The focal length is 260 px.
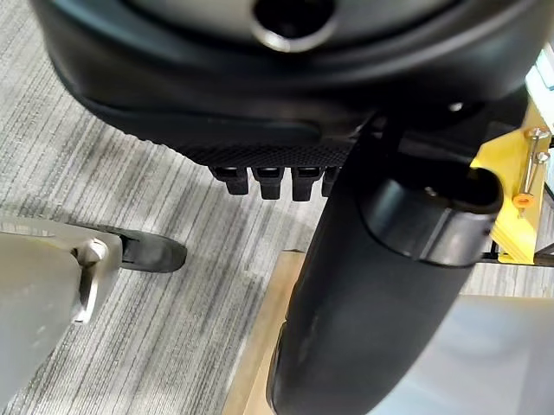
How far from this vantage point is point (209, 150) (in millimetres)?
84

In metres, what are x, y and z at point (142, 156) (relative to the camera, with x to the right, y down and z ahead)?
(-0.267, -0.113, 0.469)

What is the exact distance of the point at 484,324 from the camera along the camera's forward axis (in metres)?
0.243

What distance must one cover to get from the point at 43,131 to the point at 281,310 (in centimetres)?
50.7

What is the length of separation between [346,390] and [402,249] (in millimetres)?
50

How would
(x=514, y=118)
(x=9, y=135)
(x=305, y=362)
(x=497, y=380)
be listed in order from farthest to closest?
(x=9, y=135), (x=497, y=380), (x=305, y=362), (x=514, y=118)

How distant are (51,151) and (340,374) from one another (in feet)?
1.792

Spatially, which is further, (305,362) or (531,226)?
(531,226)

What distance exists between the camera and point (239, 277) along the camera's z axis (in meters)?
0.548

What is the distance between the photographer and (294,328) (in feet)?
0.262

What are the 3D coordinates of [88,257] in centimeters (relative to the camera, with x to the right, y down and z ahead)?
(-16.9, 3.1, 21.8)

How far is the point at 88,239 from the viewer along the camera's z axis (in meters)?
0.228

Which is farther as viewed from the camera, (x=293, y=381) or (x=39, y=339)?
(x=39, y=339)

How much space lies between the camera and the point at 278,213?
0.591 metres

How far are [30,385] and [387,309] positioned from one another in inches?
23.45

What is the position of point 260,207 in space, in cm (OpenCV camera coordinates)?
(-6.8, -2.8, 57.0)

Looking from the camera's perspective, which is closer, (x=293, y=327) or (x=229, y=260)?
(x=293, y=327)

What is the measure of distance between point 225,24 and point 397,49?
29 mm

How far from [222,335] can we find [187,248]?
0.191 m

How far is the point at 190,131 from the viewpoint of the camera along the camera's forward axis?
0.208ft

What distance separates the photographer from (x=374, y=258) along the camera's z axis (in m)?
0.061

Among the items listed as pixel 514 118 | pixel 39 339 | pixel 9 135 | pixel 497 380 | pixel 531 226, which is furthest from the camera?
pixel 531 226

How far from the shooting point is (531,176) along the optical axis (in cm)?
74.8
